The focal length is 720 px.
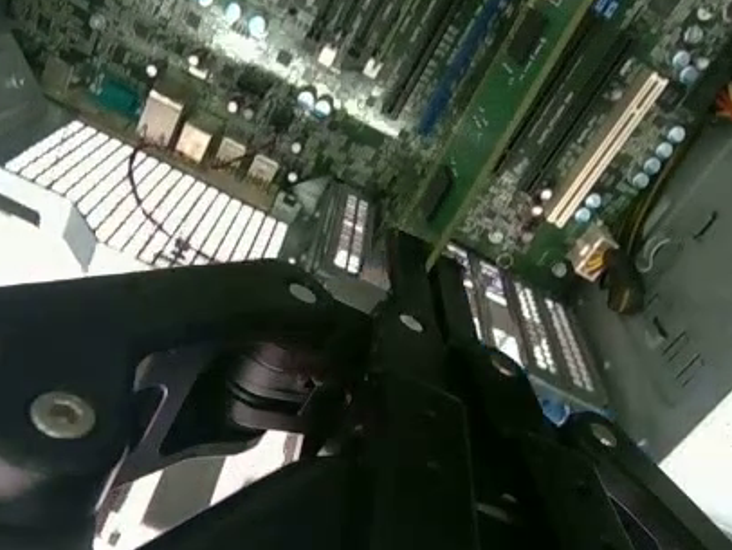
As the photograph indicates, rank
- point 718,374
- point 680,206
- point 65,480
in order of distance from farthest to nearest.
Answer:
point 680,206 > point 718,374 > point 65,480

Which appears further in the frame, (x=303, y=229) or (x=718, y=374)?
(x=303, y=229)

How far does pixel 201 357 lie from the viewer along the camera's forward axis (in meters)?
0.096

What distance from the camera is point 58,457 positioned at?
2.62 inches

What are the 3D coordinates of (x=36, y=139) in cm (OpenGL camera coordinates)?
(-13.9, 5.7, -30.5)

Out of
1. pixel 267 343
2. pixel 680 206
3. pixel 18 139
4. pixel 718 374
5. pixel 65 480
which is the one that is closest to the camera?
pixel 65 480

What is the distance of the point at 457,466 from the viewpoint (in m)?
0.085

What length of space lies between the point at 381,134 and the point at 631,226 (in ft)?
0.456

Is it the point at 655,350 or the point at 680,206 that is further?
the point at 680,206

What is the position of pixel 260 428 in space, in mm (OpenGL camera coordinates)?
(-16, -24, -108)

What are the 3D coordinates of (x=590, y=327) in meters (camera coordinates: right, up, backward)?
(0.117, -0.028, -0.371)

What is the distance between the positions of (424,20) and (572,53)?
2.83 inches

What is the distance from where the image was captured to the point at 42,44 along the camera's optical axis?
0.361 meters

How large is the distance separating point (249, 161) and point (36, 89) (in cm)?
10.2

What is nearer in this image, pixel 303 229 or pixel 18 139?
pixel 18 139

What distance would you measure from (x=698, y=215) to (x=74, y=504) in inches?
12.82

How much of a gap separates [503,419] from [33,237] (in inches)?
8.19

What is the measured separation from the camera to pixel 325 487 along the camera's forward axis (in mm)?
81

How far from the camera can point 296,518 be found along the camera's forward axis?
75 millimetres

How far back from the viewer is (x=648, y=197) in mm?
372

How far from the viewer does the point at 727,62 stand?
0.329 m

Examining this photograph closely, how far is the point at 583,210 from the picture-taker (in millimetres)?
375

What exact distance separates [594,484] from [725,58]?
0.303 metres
